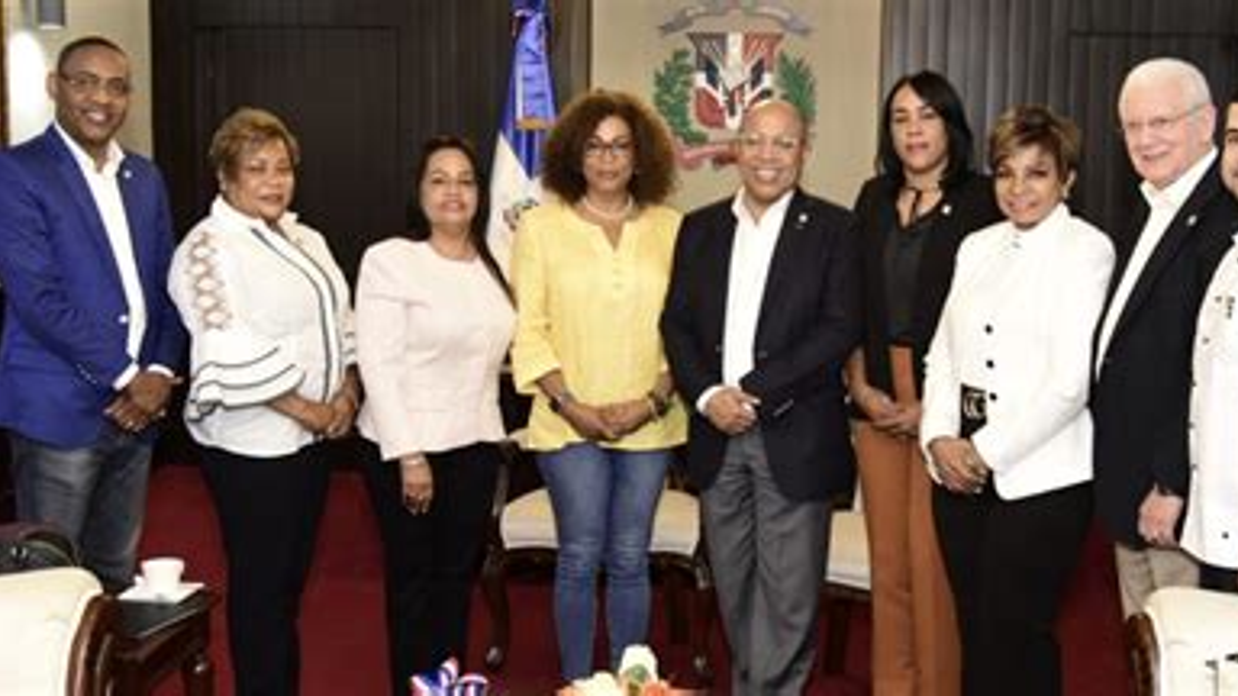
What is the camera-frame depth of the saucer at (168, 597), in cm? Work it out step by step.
Edge pixels: (117, 599), (205, 585)
True size across the view ≈ 16.6 cm
Apparent size = √((205 − 117)² + (599 − 585)²) = 89 px
Focal length ≈ 1540 px
Distance = focal length × true size / apparent size = 1540 × 16.6 / 89 = 287.2 cm
